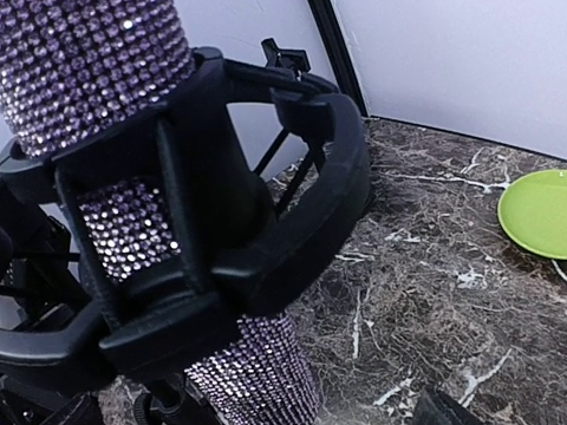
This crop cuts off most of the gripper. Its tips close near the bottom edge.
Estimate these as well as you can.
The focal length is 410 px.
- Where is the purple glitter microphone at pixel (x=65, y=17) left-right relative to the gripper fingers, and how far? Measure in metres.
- 0.03 meters to the left, approximately.
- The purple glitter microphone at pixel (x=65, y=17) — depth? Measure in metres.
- 0.05 meters, roughly.
